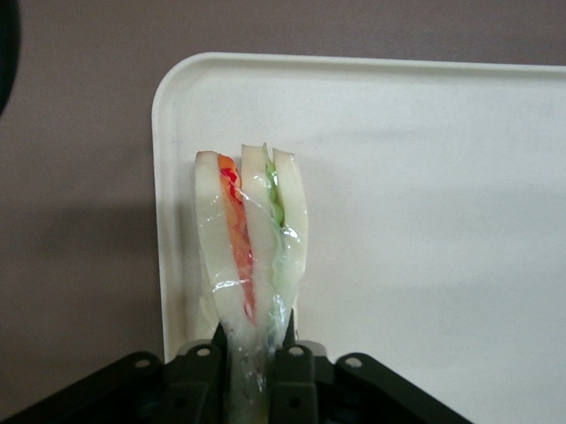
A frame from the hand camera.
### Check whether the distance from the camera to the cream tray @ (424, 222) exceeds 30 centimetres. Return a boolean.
false

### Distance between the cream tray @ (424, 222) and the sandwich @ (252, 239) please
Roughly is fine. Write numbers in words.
twelve centimetres

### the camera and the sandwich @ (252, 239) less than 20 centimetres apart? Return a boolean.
true

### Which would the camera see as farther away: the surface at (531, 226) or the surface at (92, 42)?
the surface at (531, 226)

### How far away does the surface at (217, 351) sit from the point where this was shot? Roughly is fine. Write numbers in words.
twelve centimetres

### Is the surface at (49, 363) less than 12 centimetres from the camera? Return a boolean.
false

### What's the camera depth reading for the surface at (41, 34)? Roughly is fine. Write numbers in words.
nineteen centimetres

